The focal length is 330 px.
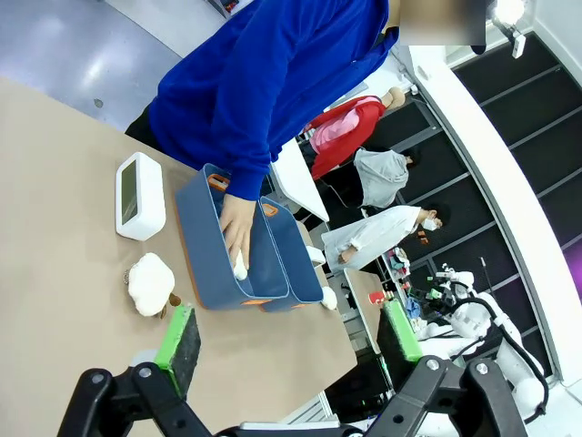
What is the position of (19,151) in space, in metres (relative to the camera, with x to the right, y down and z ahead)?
(-0.374, -0.099, 0.337)

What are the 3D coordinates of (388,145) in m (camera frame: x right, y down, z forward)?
(1.483, -1.180, 4.746)

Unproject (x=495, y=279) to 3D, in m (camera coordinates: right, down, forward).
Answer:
(2.856, 0.788, 3.953)

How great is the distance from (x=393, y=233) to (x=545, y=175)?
296.1cm

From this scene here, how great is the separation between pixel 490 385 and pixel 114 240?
0.495 metres

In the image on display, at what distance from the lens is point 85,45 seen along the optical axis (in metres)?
1.641

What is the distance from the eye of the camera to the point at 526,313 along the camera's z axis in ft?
11.806

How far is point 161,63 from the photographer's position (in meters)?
2.537

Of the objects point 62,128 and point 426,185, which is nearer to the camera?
point 62,128

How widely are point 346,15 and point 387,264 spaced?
159.34 inches

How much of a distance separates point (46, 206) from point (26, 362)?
0.689 ft

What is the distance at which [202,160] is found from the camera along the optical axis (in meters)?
0.762

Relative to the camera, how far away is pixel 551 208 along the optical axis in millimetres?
3457

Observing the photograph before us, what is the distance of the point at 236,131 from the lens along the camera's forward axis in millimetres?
581

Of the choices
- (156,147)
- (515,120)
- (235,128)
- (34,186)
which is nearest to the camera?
(34,186)

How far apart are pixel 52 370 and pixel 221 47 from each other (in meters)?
0.636

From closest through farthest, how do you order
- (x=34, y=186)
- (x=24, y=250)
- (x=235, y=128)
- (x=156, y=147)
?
(x=24, y=250), (x=34, y=186), (x=235, y=128), (x=156, y=147)

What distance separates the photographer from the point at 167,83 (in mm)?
687

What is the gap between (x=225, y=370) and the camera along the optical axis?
0.539 meters

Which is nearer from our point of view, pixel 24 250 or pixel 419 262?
pixel 24 250

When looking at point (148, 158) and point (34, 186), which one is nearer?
point (34, 186)

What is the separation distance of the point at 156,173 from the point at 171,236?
12.9cm

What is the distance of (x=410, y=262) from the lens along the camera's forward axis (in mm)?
4622
